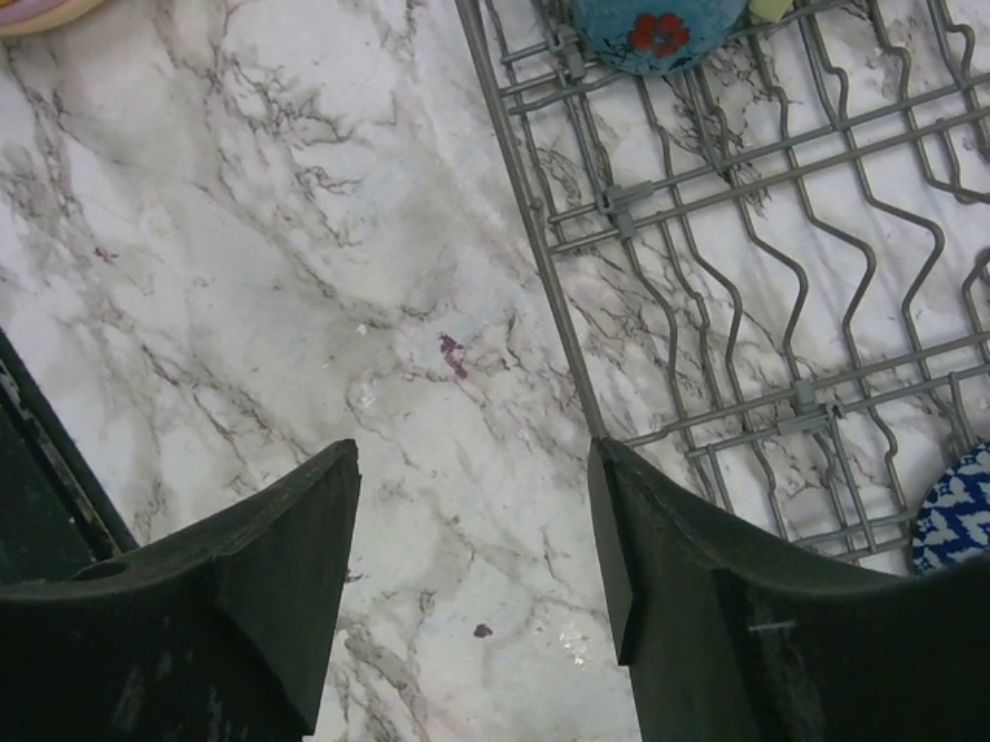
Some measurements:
Suppose the blue mug gets bumped rightward in the photo. Does that move it toward the centre?
=> No.
Which half of the photo would a careless crop have to discard to lose the blue mug, left or right?
=> Right.
Sorting the image centre and the scalloped orange-yellow plate @ (39, 27) by x descending, which comes first, the object or the centre?
=> The centre.
